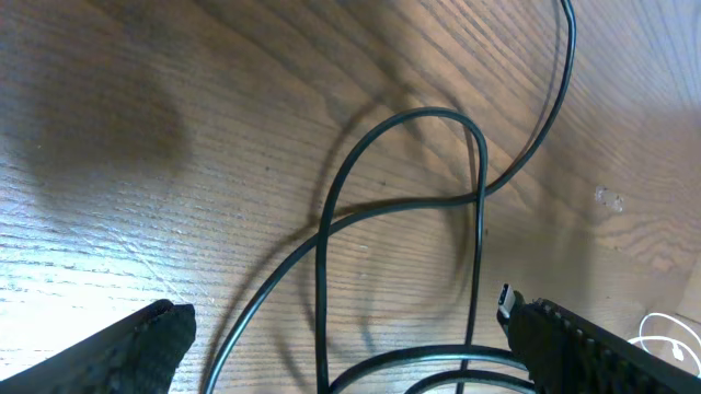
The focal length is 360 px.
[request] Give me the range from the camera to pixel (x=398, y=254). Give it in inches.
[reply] Somewhere near 8.3 in.
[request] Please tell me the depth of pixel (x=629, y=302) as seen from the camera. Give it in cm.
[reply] Estimated at 49.8 cm.
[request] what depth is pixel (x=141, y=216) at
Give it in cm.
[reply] It's about 13.0 cm away.
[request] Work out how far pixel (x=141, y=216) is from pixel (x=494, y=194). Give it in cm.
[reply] Best guess: 21.4 cm.
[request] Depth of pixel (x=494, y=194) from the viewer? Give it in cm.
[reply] I'd estimate 25.0 cm.
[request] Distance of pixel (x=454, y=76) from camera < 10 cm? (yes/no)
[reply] no
